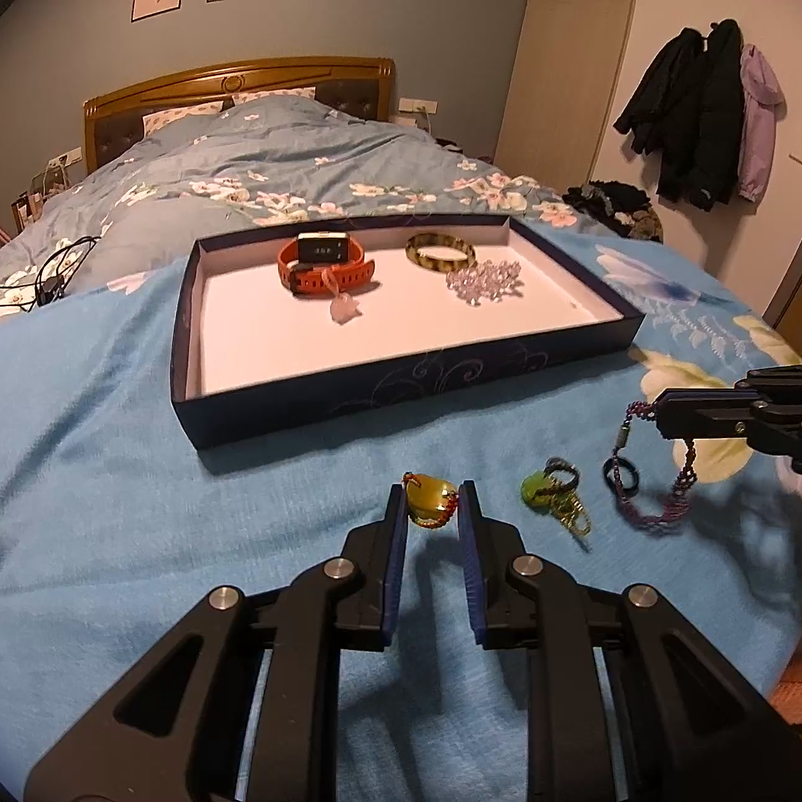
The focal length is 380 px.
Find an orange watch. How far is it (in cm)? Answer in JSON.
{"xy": [304, 279], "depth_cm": 23.7}
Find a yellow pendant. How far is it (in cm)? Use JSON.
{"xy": [431, 500], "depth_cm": 12.5}
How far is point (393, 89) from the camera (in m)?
1.733
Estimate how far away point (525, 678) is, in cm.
10.6
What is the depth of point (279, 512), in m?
0.139
